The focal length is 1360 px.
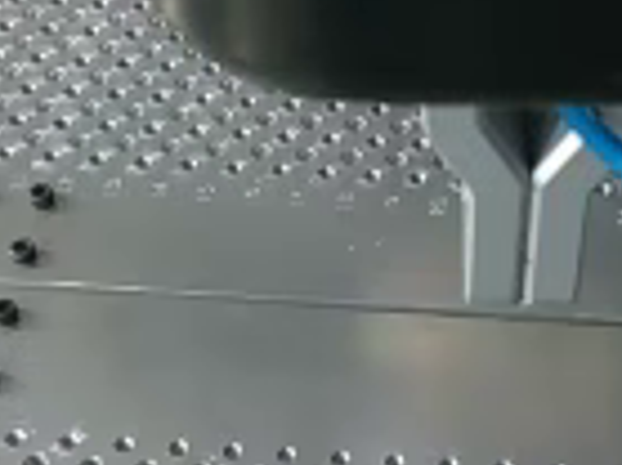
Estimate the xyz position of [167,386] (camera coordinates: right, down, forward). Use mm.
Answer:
(-54, 58, 523)

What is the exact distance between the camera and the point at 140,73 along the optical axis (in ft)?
2.073

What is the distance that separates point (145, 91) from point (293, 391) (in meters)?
0.177

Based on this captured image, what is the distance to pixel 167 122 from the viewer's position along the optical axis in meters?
0.612

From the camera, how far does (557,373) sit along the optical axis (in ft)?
1.702

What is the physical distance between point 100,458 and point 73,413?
2.3cm

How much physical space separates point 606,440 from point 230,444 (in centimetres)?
13.9

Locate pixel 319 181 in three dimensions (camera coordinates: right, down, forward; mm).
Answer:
(4, -22, 586)

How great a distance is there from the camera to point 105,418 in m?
0.516

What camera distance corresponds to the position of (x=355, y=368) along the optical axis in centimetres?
52.4

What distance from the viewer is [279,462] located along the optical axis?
0.500 meters

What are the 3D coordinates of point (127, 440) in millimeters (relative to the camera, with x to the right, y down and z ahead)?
(-67, 77, 510)

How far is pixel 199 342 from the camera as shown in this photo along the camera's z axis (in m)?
0.535

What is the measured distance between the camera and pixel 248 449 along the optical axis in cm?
50.4

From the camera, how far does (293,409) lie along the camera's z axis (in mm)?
514

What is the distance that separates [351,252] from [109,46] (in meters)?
0.169
